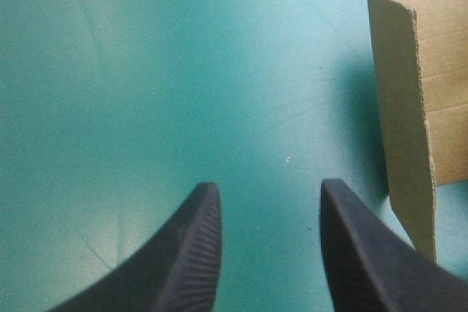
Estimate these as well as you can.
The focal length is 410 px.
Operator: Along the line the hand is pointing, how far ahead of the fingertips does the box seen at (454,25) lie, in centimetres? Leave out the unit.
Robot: 19.9
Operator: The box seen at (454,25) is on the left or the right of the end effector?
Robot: right
